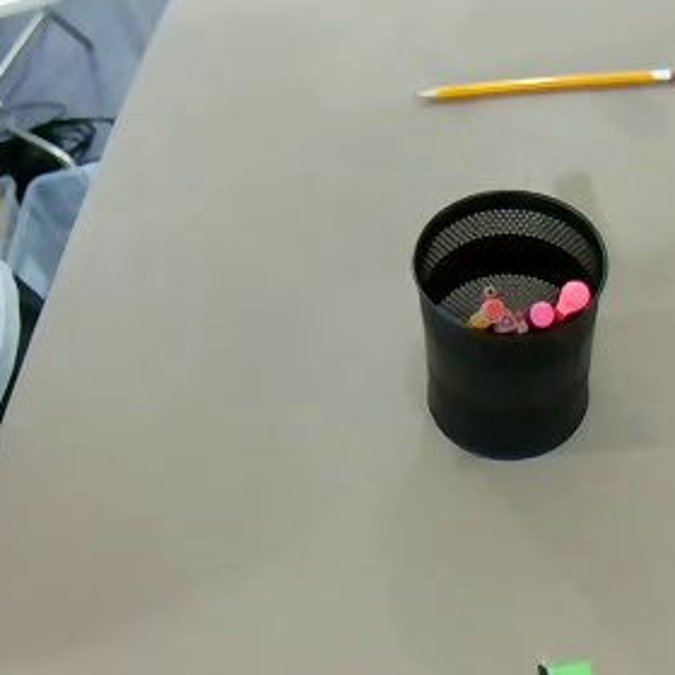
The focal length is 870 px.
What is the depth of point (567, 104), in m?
0.53
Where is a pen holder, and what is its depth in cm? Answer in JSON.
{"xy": [505, 394], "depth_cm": 37.1}
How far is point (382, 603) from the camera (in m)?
0.40
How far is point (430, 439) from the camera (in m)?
0.43
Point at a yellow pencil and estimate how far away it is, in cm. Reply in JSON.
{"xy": [611, 80], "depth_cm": 53.2}
